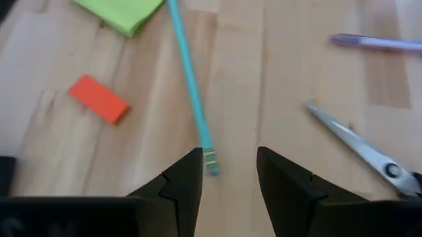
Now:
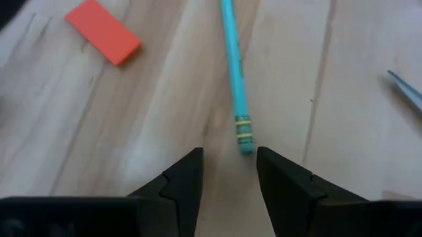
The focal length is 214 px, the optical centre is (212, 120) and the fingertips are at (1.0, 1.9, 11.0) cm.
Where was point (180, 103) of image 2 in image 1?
[162, 144]
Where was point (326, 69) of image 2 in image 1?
[264, 104]
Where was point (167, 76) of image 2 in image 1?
[150, 126]
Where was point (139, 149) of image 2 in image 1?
[137, 180]
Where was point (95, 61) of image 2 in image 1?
[95, 121]
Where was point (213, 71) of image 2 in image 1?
[183, 118]
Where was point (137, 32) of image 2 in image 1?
[123, 96]
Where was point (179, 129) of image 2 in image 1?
[163, 163]
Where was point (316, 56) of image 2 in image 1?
[256, 95]
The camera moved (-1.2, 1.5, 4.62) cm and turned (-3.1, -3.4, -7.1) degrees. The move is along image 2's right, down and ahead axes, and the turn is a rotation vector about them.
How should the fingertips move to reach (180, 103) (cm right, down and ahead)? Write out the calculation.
Same point in image 1: (162, 144)
Lens distortion: small
Corrected for the turn = (162, 144) rotated by (3.1, 3.4, 7.1) degrees = (174, 127)
Disparity in y = 127 - 103 = 24 px
Pixels from centre = 127 - 120 = 7 px
Depth = (focal length * move down - pixels from centre * move ahead) / disparity = (214 * 1.5 - 7 * 4.62) / 24 = (321 - 32.34) / 24 = 288.66 / 24 = 12.0 cm
Right of the camera = (x - centre x) * depth / focal length = (180 - 212) * 12.0 / 214 = -1.8 cm
Down from the camera = (y - centre y) * depth / focal length = (103 - 120) * 12.0 / 214 = -1.0 cm
Offset = (right, down, depth) - fingertips = (-1.8, -1.0, 12.0) - (1.0, 1.9, 11.0) = (-2.8, -2.9, 1.0) cm
Would closing now pinch that exact spot? no
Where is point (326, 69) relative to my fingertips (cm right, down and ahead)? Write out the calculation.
Same point in image 1: (264, 104)
Lens distortion: small
Corrected for the turn = (264, 104) rotated by (3.1, 3.4, 7.1) degrees = (280, 99)
Disparity in x = 280 - 326 = -46 px
Pixels from centre = 280 - 212 = 68 px
Depth = (focal length * move right - pixels from centre * move ahead) / disparity = (214 * (-1.2) - 68 * 4.62) / (-46) = (-256.8 - 314.16) / (-46) = -570.96 / (-46) = 12.4 cm
Right of the camera = (x - centre x) * depth / focal length = (326 - 212) * 12.4 / 214 = 6.6 cm
Down from the camera = (y - centre y) * depth / focal length = (69 - 120) * 12.4 / 214 = -3.0 cm
Offset = (right, down, depth) - fingertips = (6.6, -3.0, 12.4) - (1.0, 1.9, 11.0) = (5.6, -4.9, 1.4) cm
Would closing now pinch that exact spot? no
